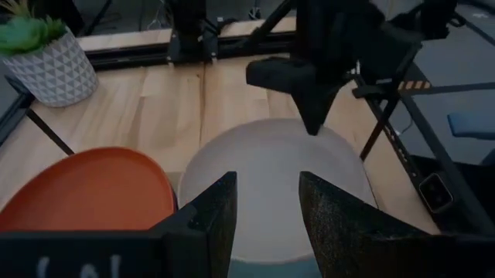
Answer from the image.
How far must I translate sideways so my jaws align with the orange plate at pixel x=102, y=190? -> Estimate: 7.4 inches to the left.
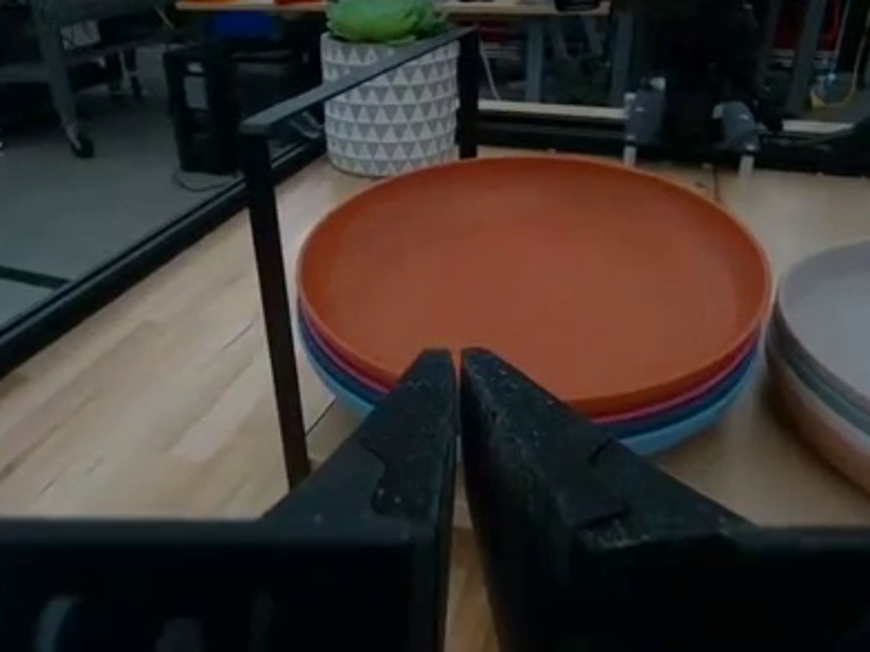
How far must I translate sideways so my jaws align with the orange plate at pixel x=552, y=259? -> Estimate: 2.4 inches to the right.
